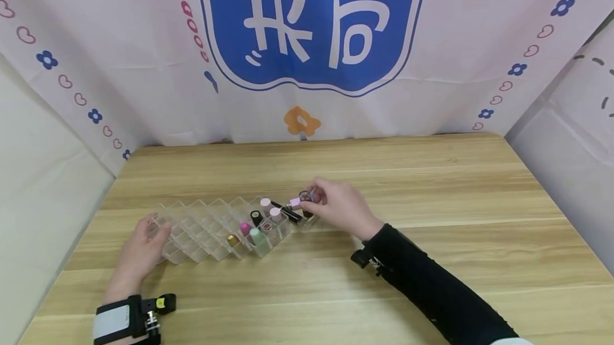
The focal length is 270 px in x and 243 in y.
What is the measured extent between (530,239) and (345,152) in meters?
0.440

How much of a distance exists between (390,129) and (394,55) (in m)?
0.230

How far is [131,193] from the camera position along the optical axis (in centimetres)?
62.1

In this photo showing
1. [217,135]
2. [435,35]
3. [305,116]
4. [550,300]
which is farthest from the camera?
[217,135]

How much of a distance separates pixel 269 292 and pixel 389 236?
233 millimetres

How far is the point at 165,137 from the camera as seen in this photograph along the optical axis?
70.4 cm

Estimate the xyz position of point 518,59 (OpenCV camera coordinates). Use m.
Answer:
(0.473, -0.281, 0.569)

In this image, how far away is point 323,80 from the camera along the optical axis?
0.556m

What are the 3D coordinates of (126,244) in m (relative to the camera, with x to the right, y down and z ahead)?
(-0.294, 0.131, 0.453)

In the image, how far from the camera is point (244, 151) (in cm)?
69.9

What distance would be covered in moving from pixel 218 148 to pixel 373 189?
1.372 feet

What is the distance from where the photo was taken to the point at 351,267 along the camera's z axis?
491mm

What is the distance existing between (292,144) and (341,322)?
0.467m

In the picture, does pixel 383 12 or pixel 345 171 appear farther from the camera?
pixel 345 171

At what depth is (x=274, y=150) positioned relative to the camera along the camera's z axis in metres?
0.700

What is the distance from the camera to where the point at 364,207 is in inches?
16.88

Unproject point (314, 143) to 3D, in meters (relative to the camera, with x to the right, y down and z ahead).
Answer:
(0.022, -0.088, 0.721)

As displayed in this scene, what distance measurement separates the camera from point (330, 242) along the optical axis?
0.535 meters

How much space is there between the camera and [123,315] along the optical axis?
1.236ft

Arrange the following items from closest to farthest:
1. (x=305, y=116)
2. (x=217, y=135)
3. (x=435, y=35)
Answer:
(x=435, y=35) → (x=305, y=116) → (x=217, y=135)

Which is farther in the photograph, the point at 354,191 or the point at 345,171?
the point at 345,171

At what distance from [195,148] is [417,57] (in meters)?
0.595

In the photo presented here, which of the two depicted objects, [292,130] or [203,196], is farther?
[292,130]
